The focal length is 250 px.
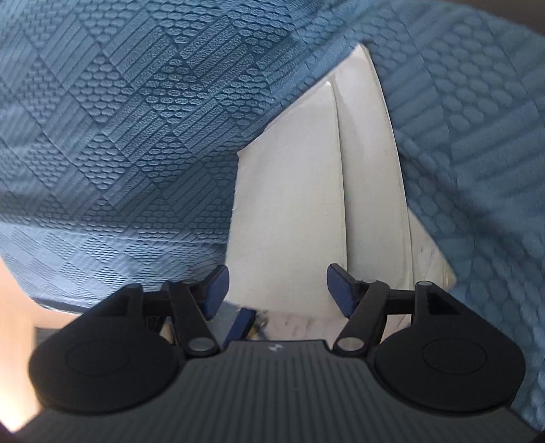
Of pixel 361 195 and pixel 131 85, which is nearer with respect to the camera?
pixel 361 195

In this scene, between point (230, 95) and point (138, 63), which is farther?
point (230, 95)

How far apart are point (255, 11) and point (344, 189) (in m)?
0.208

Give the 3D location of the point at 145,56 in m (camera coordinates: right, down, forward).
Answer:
(-0.129, -0.164, 0.191)

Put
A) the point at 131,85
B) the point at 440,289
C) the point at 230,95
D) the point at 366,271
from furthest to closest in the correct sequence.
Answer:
the point at 230,95 > the point at 131,85 > the point at 366,271 > the point at 440,289

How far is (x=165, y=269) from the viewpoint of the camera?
1.469ft

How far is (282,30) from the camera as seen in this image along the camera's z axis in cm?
21.8

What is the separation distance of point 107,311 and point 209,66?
249 mm

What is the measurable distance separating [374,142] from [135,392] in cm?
16.7

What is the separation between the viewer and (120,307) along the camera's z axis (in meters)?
0.075

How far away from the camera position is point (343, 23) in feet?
0.559

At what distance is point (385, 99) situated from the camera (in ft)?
0.460

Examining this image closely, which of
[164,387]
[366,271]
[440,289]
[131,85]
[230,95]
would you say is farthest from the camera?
[230,95]

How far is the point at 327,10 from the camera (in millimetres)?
184

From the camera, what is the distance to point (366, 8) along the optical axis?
0.472 ft

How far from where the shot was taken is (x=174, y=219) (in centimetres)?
33.3

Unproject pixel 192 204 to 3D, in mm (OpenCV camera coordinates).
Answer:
(-109, -23, 332)

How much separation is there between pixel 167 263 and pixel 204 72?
334 mm

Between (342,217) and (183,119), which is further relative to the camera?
(183,119)

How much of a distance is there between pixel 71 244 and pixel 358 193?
43.9 centimetres

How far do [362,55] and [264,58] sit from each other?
12.6 centimetres

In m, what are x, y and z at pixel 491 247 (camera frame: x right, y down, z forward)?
(0.101, 0.013, 0.084)

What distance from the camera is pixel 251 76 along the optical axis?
24.9 cm
